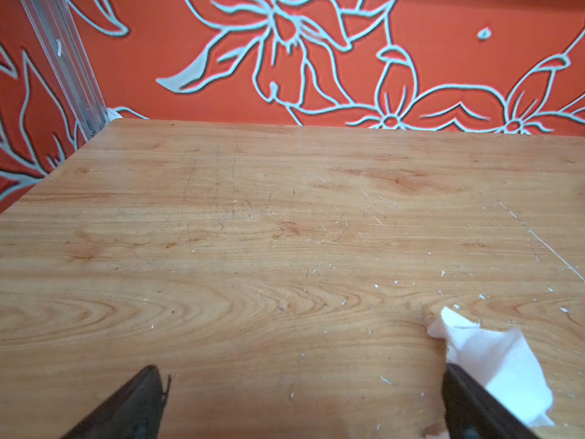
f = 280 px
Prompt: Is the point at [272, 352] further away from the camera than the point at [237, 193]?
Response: No.

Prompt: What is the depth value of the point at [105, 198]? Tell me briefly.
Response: Somewhere near 317 millimeters.

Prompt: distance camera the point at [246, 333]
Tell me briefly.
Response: That's 197 millimeters.

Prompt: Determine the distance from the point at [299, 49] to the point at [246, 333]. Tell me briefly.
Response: Estimated: 391 millimeters.

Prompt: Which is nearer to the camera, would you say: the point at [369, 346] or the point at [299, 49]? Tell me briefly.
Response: The point at [369, 346], I think.

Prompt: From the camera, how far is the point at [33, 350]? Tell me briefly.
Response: It's 189 millimeters away.

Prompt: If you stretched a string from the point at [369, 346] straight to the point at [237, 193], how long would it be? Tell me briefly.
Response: I get 211 millimeters.

